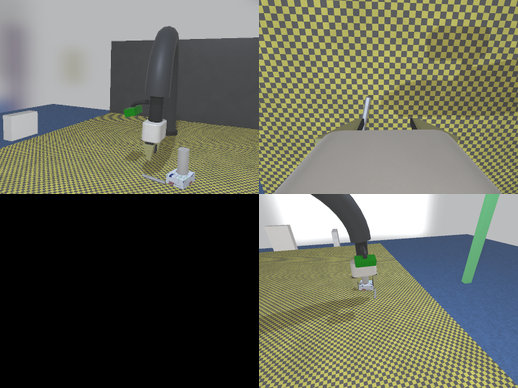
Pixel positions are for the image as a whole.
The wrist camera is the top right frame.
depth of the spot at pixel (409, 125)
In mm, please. 193 millimeters.
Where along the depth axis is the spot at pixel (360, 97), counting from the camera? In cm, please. 17.8 centimeters.
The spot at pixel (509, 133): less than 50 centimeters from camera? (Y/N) Y.
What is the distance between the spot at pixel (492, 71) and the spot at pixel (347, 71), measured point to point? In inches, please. 9.2 inches.
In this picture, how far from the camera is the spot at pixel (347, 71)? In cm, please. 16.6 centimeters.
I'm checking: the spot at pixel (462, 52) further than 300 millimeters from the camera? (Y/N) N.
